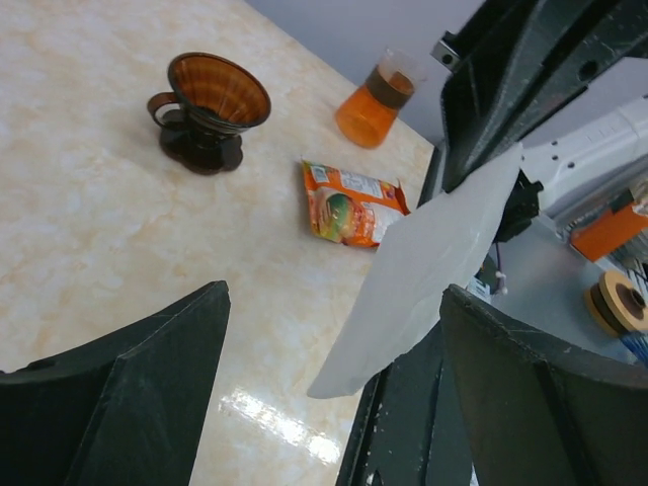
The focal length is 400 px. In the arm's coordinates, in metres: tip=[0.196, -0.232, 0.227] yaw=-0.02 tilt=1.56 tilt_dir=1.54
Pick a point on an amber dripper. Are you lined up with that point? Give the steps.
Amber dripper: pixel (210, 101)
Where the gripper would land, going straight down: (203, 428)
Gap right in the image ≈ -0.071 m
Gap up in the image ≈ 0.322 m
Image right, in the arm's axes = (cos(yaw), sin(yaw)) = (cos(-0.02), sin(-0.02)) = (1.000, -0.020)
Image up, in the arm's axes = (-sin(yaw), cos(yaw)) = (0.020, 1.000)
Move = gap right × image right + gap up × image up = -0.071 × (1.000, -0.020) + 0.322 × (0.020, 1.000) = (-0.065, 0.323) m
Goal = tip + move = (0.196, -0.232) + (-0.065, 0.323) = (0.131, 0.091) m
Distance to move = √((-0.065)² + 0.323²) = 0.329 m
Lined up (within 0.02 m)? 0.329 ≥ 0.02, so no
